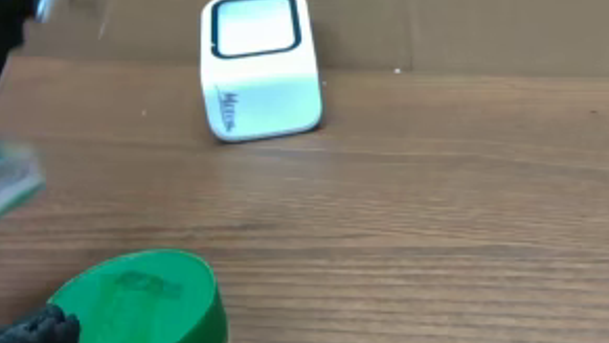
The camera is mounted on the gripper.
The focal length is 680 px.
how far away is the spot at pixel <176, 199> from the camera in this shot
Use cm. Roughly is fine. 51 centimeters.
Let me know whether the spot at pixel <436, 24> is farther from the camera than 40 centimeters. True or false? True.
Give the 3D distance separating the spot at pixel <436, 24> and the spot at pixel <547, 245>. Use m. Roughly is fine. 0.29 meters.
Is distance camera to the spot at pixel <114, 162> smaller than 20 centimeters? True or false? False.
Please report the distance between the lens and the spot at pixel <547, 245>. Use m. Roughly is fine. 0.40 meters.
